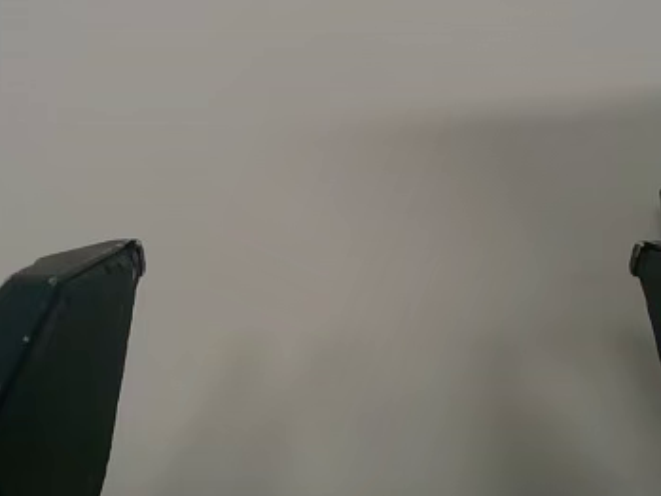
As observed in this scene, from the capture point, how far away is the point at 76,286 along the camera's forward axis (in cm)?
7.8

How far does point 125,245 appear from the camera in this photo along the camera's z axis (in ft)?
0.31

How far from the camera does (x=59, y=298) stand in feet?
0.24

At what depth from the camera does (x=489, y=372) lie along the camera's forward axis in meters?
0.14
